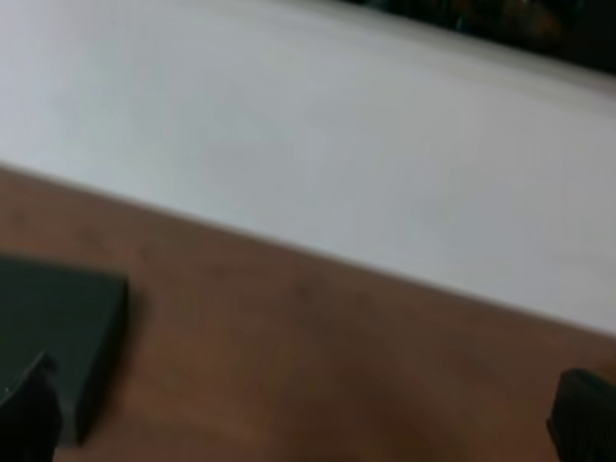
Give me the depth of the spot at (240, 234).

about 861 mm

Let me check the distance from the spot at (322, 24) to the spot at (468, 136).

about 243 mm

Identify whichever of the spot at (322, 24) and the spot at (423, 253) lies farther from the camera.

the spot at (423, 253)

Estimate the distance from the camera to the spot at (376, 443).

about 625 mm

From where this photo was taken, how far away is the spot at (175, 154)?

about 786 mm

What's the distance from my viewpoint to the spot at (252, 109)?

about 720 mm

